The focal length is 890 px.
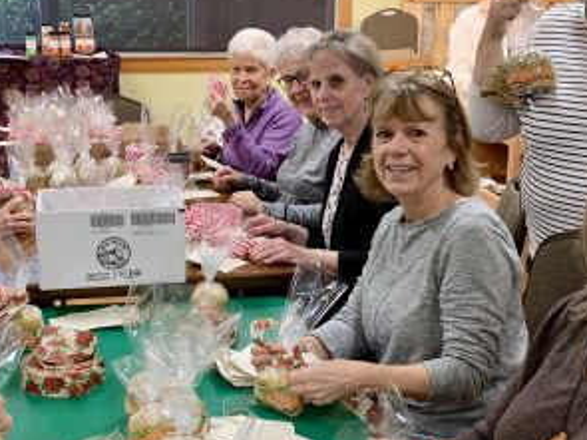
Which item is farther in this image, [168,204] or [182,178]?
[182,178]

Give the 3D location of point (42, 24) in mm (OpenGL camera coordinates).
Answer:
(-1887, 1469, -6584)

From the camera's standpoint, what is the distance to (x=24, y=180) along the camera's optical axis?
322cm

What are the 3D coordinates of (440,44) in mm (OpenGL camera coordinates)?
(1115, 1337, -6990)

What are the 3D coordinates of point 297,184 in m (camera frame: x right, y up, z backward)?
(0.01, 0.15, -3.66)

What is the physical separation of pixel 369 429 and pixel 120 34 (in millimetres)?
5759

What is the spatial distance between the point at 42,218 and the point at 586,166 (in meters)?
1.31

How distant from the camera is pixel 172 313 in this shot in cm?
200

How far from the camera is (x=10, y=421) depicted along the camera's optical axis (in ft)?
5.17

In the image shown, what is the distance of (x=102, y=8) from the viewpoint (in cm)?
675

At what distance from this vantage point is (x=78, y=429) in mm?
1647

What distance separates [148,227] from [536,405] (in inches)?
41.8

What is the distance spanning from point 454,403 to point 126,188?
111cm

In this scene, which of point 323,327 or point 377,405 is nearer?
point 377,405

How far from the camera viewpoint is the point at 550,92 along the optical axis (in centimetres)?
229

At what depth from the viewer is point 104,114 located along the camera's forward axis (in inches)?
150

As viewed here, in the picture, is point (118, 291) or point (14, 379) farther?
point (118, 291)

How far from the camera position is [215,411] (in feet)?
5.70

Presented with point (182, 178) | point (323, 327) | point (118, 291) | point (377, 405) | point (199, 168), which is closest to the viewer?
point (377, 405)

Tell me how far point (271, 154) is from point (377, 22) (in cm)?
317

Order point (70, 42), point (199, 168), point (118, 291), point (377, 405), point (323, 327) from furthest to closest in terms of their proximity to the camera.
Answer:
point (70, 42) > point (199, 168) > point (118, 291) > point (323, 327) > point (377, 405)

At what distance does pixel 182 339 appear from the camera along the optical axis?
1.83 metres

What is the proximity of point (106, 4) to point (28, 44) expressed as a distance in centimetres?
90
